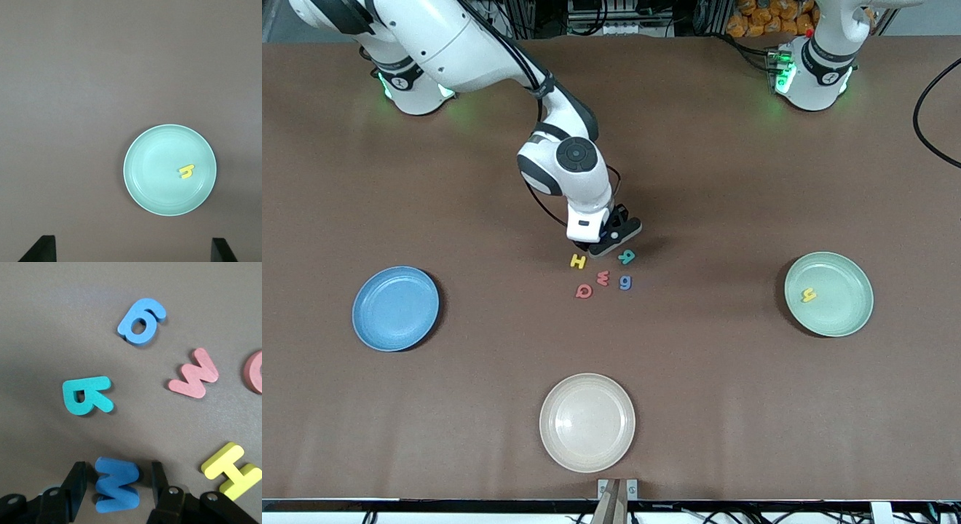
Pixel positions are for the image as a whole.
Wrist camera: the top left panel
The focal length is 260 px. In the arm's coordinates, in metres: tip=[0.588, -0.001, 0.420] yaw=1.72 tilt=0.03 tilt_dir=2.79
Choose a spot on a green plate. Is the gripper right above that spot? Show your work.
Green plate: at (156, 182)
Spot straight below the gripper: (143, 167)
Error right in the image ≈ 0.027 m
Error up in the image ≈ -0.033 m
Image right, in the arm's axes = (cos(yaw), sin(yaw)) = (cos(1.72), sin(1.72)) = (-0.149, 0.989)
Image up, in the arm's axes = (-sin(yaw), cos(yaw)) = (-0.989, -0.149)
Move = error right × image right + error up × image up = 0.027 × (-0.149, 0.989) + (-0.033) × (-0.989, -0.149) = (0.029, 0.032) m
Goal = tip + move = (0.588, -0.001) + (0.029, 0.032) = (0.617, 0.031) m
Distance to move = √(0.029² + 0.032²) = 0.043 m
Lined up (within 0.02 m)? 0.043 ≥ 0.02, so no
